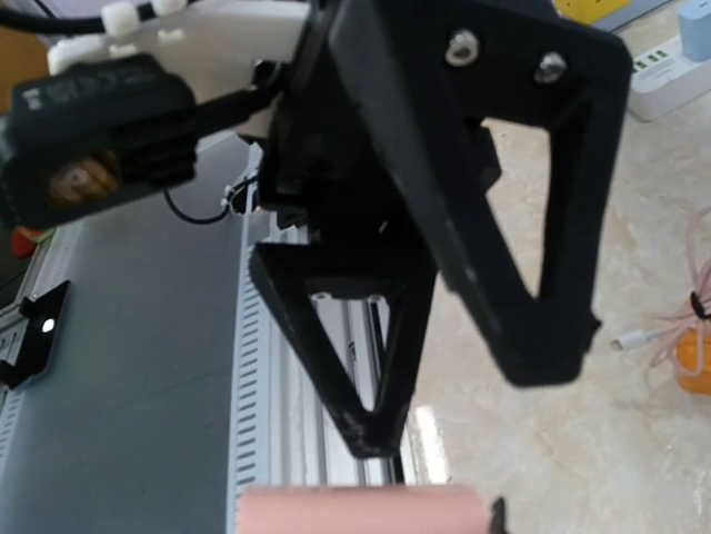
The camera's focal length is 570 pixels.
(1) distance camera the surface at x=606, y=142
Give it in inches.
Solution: 4.2 inches.
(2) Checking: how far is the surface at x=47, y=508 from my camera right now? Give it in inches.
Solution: 19.7 inches.
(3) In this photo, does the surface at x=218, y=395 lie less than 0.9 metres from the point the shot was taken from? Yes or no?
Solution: Yes.
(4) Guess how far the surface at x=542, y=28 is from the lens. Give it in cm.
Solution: 10.4 centimetres.
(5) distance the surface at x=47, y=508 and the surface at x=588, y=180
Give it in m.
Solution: 0.586 metres.
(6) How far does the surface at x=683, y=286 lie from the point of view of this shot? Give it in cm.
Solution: 33.8 centimetres.
